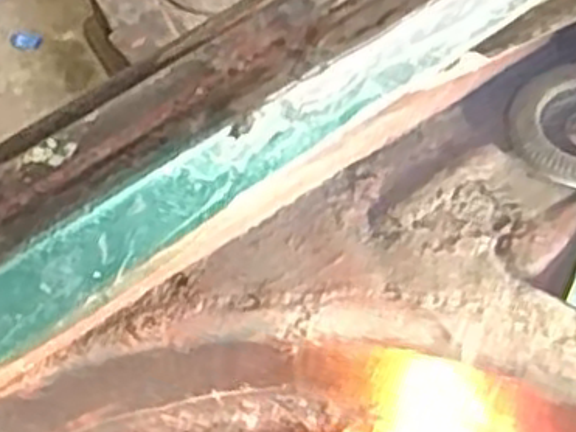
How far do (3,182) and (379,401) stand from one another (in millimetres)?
364

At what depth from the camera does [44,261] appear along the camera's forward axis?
0.253 m

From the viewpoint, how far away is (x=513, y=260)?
0.525 m

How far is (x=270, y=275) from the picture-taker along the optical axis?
52.2 centimetres

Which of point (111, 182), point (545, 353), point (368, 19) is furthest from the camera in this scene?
point (545, 353)

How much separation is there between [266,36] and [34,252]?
0.090 m

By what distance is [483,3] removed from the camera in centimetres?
30.7

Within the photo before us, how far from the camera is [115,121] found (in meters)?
0.271

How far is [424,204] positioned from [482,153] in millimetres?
45

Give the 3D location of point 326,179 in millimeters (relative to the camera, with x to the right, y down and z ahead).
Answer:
(21, -20, 549)

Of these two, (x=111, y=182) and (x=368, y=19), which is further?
(x=368, y=19)

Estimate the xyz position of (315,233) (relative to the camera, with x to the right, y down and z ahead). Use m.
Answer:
(0.015, 0.009, 0.534)

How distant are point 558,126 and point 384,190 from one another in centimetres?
10.4

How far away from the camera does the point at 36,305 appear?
0.852 ft

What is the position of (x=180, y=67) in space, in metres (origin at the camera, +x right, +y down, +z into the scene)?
(-0.029, -0.041, 0.278)

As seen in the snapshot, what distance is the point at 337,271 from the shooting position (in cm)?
52.2

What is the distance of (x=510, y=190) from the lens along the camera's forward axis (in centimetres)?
54.2

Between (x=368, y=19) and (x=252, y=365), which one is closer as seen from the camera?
(x=368, y=19)

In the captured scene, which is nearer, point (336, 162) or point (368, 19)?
point (368, 19)

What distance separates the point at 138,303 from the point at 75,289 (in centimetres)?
24.6

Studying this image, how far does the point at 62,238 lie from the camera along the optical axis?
0.832 ft

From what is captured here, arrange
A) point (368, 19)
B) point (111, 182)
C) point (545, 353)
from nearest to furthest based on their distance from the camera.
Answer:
point (111, 182), point (368, 19), point (545, 353)

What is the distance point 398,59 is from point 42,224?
11.5cm
